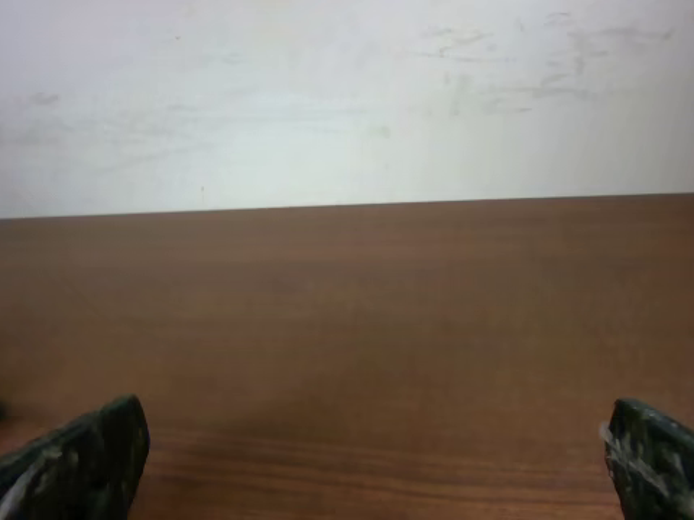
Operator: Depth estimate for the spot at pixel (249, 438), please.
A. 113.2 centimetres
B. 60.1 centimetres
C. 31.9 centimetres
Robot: C. 31.9 centimetres
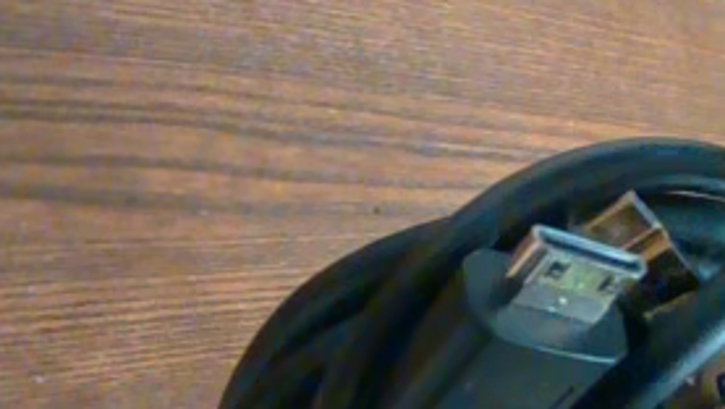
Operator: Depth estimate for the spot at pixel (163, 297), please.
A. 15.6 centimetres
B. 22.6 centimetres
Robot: B. 22.6 centimetres
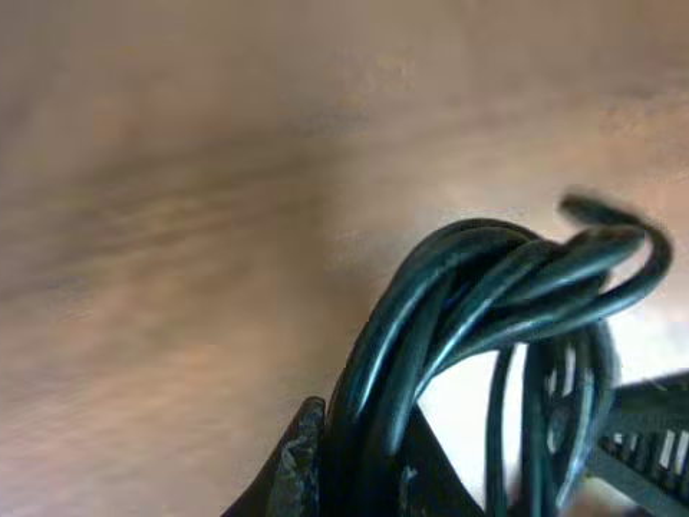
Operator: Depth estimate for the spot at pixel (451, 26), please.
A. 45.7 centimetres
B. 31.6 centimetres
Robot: B. 31.6 centimetres
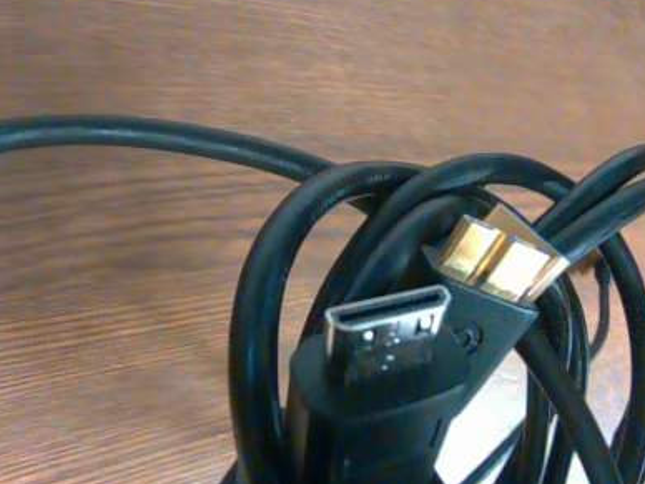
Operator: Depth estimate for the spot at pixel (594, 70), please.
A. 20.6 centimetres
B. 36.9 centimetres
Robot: B. 36.9 centimetres
